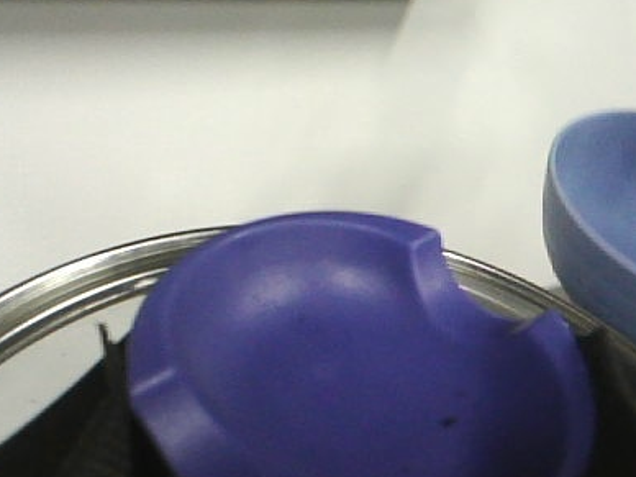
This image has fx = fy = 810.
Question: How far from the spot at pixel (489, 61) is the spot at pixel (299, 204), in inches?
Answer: 7 in

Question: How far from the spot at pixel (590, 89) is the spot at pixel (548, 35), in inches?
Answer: 3 in

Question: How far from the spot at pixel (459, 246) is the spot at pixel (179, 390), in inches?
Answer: 23 in

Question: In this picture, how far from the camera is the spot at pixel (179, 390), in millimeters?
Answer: 93 mm

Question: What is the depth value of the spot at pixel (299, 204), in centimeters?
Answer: 56 cm

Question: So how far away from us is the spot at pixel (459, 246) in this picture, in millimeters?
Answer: 661 mm

